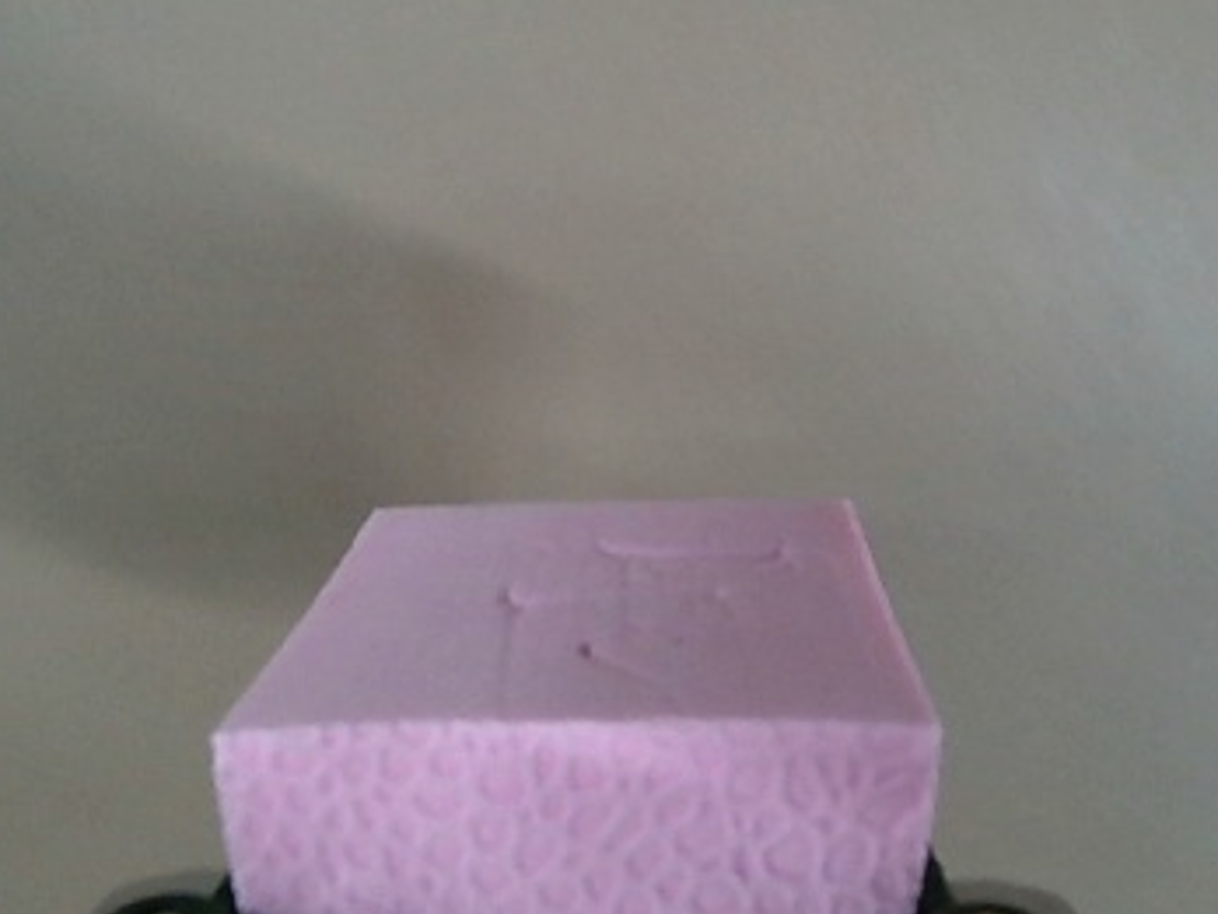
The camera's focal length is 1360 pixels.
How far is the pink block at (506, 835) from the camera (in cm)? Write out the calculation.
Actual size: about 6.1 cm
Edge pixels: (229, 835), (925, 835)
Size in the image = 925 - 229 = 696 px
Distance from the camera = focal length * actual size / size in the image = 1360 * 6.1 / 696 = 11.9 cm
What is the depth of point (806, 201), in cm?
24.8
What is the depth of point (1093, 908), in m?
0.287
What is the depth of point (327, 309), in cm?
24.4
